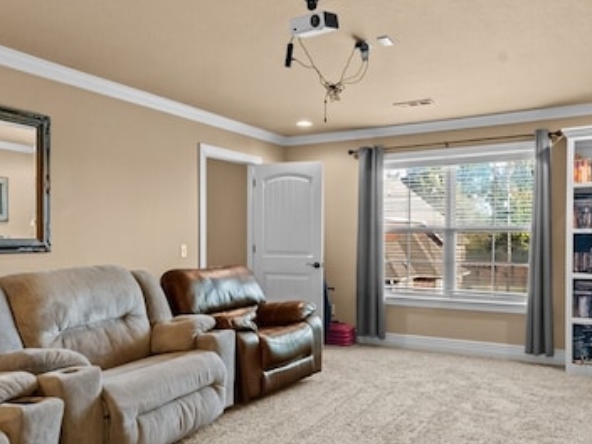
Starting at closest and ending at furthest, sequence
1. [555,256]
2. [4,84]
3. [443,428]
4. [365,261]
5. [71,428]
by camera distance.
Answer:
[71,428] < [443,428] < [4,84] < [555,256] < [365,261]

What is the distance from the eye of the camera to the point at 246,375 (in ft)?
12.3

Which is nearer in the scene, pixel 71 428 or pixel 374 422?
pixel 71 428

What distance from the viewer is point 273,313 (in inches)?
181

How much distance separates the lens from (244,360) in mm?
3761

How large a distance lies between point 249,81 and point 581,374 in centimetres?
383

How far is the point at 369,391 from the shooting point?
405 centimetres

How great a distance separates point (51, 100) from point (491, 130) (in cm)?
396

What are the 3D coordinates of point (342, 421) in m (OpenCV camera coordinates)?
(0.31, 1.33, 3.38)

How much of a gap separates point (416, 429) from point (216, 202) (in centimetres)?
427

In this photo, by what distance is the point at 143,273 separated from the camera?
406 cm

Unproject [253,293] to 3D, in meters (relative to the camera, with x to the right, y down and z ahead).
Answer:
(-0.39, 0.68, 4.95)

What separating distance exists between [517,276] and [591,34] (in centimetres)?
271

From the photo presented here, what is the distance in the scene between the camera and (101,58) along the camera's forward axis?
3.93 meters

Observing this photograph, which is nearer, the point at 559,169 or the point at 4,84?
the point at 4,84

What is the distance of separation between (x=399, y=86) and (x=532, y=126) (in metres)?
1.64

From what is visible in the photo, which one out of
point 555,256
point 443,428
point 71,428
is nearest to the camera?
point 71,428

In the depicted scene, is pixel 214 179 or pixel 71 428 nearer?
pixel 71 428

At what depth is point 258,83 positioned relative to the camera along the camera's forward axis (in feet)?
14.4

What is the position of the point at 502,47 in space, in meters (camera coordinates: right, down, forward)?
(1.36, -1.13, 3.42)

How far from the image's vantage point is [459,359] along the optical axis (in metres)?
5.09

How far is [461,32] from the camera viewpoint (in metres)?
3.20

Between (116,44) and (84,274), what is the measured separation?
1.51 meters
